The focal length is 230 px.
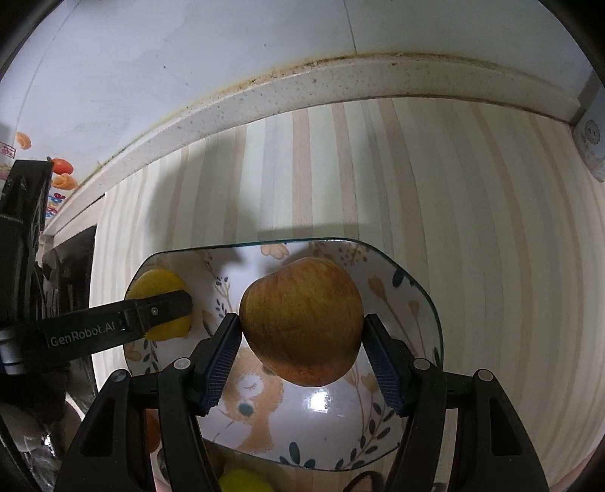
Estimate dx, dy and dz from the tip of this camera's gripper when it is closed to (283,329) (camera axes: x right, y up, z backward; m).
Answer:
(-0.009, 0.007, 0.037)

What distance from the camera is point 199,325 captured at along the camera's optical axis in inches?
6.99

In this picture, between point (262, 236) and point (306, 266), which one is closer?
point (306, 266)

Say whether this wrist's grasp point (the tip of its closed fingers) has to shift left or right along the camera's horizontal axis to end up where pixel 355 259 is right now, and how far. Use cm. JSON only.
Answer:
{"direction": "right", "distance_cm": 3.1}

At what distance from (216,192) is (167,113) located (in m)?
0.120

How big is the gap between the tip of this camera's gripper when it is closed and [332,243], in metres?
0.048

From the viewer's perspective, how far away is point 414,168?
0.155m

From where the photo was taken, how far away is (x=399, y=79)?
148 mm

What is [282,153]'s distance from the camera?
0.626 feet

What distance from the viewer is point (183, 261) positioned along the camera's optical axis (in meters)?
0.173

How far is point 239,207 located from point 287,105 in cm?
11.1

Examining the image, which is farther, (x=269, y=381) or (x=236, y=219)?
(x=236, y=219)

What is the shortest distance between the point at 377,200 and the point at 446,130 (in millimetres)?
97

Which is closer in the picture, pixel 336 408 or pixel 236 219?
pixel 336 408

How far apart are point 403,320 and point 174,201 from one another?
24.1 centimetres

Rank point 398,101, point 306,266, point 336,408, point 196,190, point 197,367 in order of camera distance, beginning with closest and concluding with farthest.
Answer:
1. point 197,367
2. point 306,266
3. point 336,408
4. point 398,101
5. point 196,190

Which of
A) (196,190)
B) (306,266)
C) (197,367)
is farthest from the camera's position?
(196,190)

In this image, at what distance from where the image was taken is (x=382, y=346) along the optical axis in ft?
0.268

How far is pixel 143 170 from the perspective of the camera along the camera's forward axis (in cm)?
25.9

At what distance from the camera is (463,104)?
0.483ft

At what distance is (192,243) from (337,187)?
5.49 inches

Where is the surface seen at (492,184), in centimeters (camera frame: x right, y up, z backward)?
(15.2, 5.8, -13.3)

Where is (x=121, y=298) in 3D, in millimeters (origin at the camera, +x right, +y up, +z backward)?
(-231, -52, -231)

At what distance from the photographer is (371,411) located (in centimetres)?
12.6

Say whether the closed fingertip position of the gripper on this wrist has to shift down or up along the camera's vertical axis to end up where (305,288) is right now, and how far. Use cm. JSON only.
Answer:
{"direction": "up", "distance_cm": 2.4}

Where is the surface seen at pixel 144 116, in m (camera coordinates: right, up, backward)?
(-0.178, 0.160, -0.184)

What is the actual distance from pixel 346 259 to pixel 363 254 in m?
0.011
